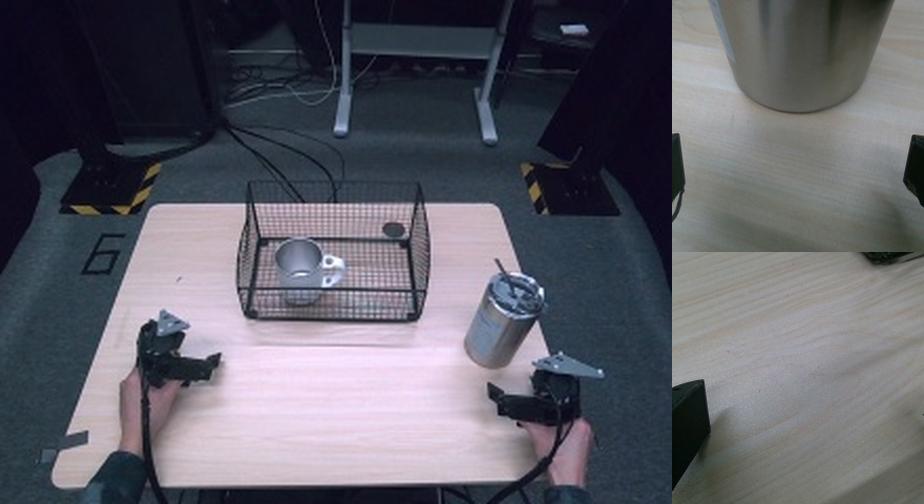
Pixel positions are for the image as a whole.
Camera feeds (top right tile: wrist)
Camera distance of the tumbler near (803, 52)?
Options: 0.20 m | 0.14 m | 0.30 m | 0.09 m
0.09 m
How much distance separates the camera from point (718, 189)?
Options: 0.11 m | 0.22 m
0.11 m
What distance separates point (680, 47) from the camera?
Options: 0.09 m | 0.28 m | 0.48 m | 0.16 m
0.16 m
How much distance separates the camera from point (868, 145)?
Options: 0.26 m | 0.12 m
0.12 m
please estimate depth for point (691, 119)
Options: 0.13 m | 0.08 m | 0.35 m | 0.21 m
0.13 m
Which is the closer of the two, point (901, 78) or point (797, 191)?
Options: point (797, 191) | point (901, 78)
point (797, 191)
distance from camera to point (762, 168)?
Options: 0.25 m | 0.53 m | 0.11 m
0.11 m
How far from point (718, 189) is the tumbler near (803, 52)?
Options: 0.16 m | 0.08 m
0.08 m
